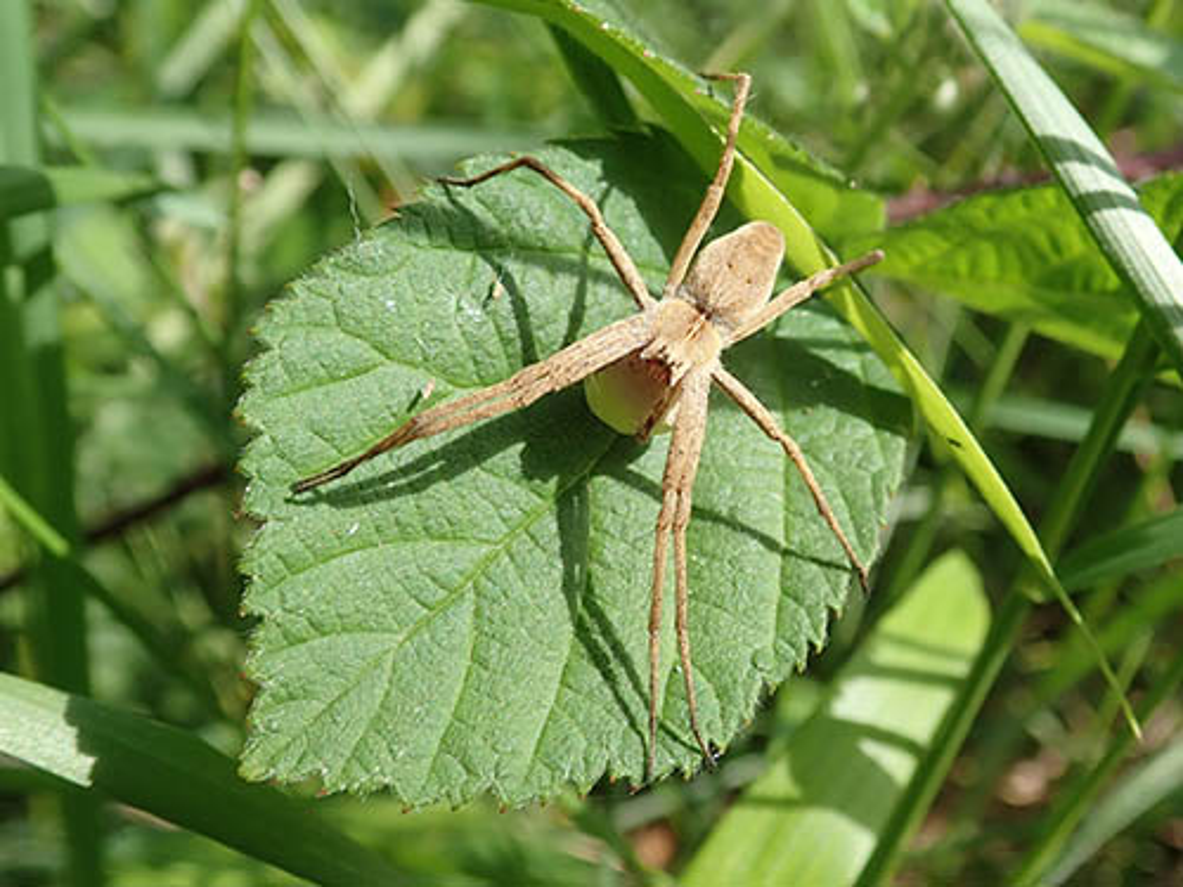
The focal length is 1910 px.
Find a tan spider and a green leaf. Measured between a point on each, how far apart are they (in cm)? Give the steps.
Tan spider: at (656, 372), depth: about 12.9 cm
Green leaf: at (531, 504), depth: about 12.1 cm
Difference in the image plane: about 1.2 cm
Depth difference = 12.9 - 12.1 = 0.8 cm
Total distance = sqrt(difference in the image plane^2 + depth difference^2) = sqrt(1.2^2 + 0.8^2) = 1.4 cm
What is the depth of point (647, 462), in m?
0.129
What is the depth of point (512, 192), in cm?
12.7
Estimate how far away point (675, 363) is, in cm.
13.0
